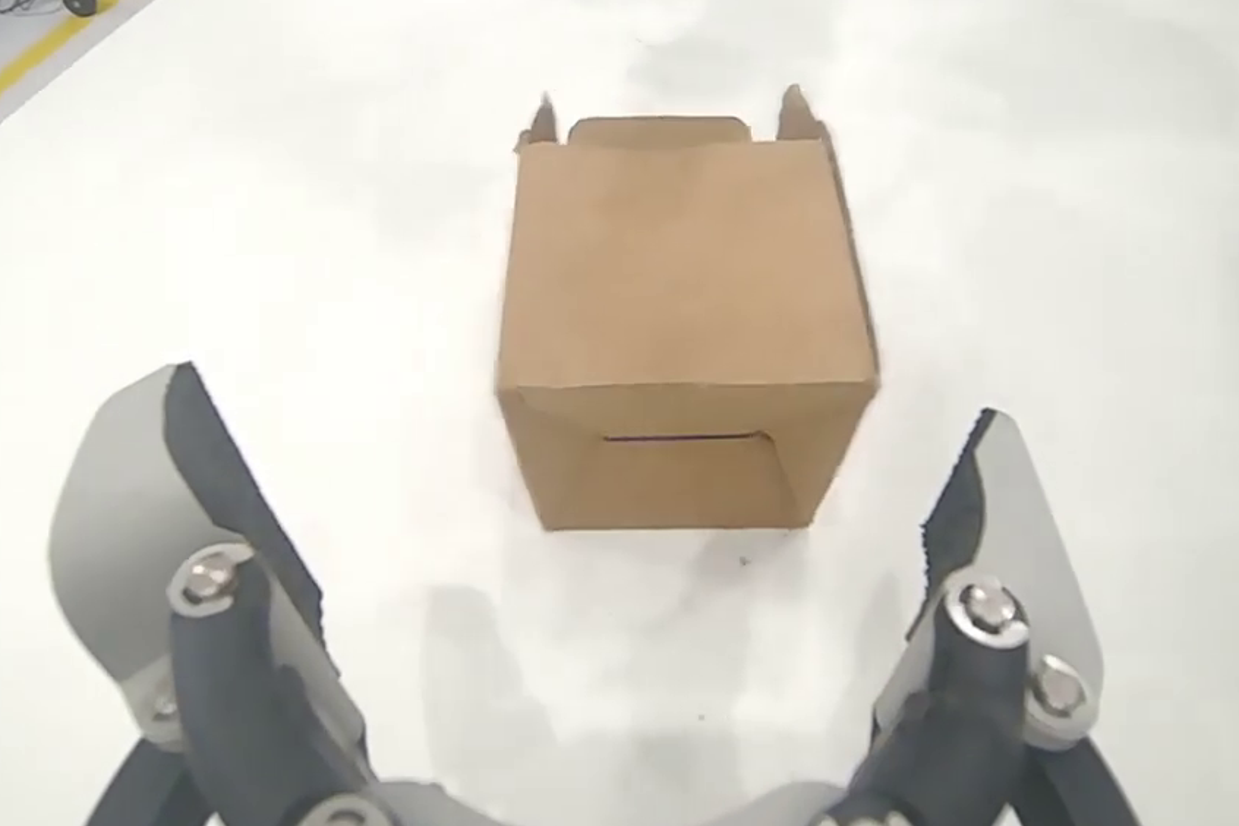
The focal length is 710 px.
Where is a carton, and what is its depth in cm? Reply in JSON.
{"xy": [677, 328], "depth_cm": 15.1}
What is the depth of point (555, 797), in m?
0.173
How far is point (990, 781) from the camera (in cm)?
6.7
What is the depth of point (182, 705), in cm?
6.9
